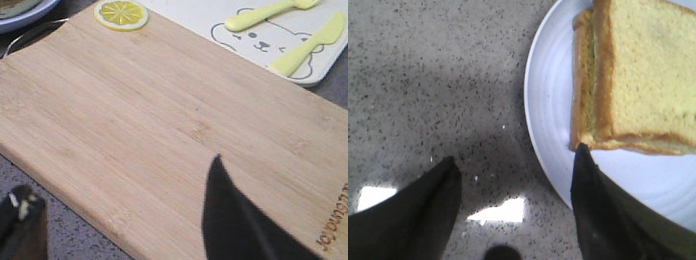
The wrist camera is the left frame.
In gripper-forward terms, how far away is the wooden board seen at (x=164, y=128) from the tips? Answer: Roughly 26.2 cm
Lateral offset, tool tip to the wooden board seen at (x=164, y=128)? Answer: 3.8 cm to the right
